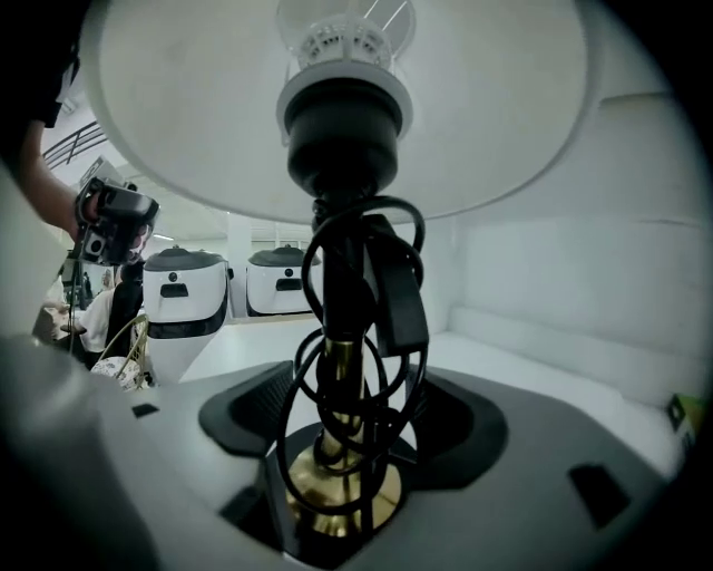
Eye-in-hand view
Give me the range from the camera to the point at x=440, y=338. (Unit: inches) The point at x=440, y=338 sits about 14.6 in away.
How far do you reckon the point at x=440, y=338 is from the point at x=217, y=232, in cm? 578.3 cm or so.
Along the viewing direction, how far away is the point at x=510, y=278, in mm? The camera is 289 mm from the point at x=510, y=278.
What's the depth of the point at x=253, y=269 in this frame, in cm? The camera is 94.6 cm from the point at x=253, y=269.
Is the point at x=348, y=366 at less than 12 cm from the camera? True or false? true
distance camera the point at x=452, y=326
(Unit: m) Maybe 0.405 m.
